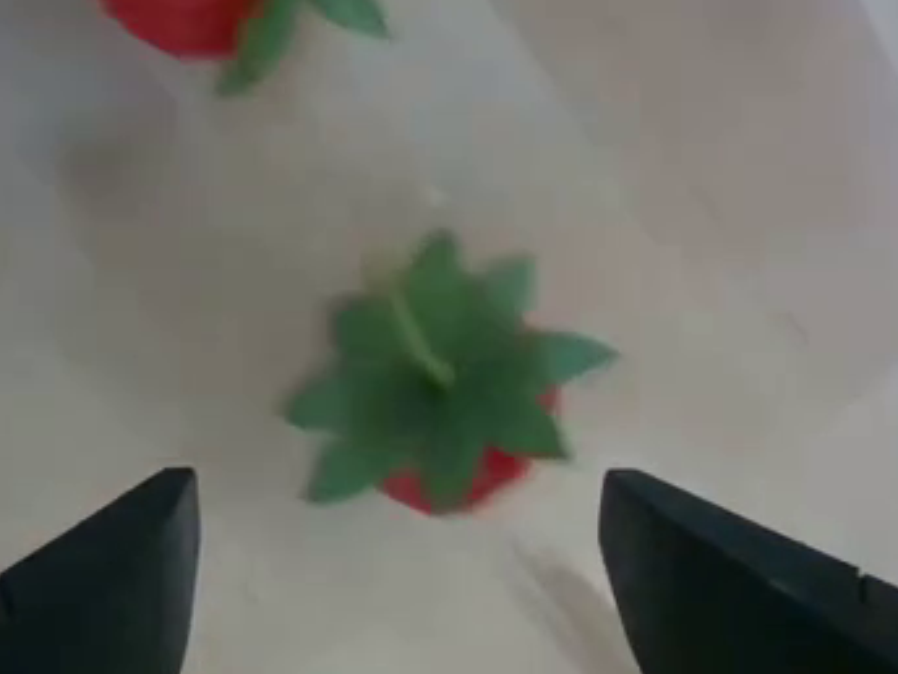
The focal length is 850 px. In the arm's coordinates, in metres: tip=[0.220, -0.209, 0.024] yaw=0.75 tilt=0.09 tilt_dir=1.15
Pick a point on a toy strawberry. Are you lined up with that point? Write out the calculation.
Toy strawberry: at (432, 398)
Spot straight below the gripper: (395, 421)
Gap right in the picture ≈ 0.005 m
Gap up in the picture ≈ 0.005 m
Picture right, in the arm's axes = (cos(yaw), sin(yaw)) = (cos(0.75), sin(0.75)) = (0.732, 0.682)
Picture up, in the arm's axes = (-sin(yaw), cos(yaw)) = (-0.682, 0.732)
Move = gap right · picture right + gap up · picture up = 0.005 · (0.732, 0.682) + 0.005 · (-0.682, 0.732) = (0.000, 0.007) m
Target = tip + move = (0.220, -0.209) + (0.000, 0.007) = (0.220, -0.202) m
Length of the move = √(0.000² + 0.007²) = 0.007 m
Lined up (within 0.02 m)? 0.007 < 0.02, so yes
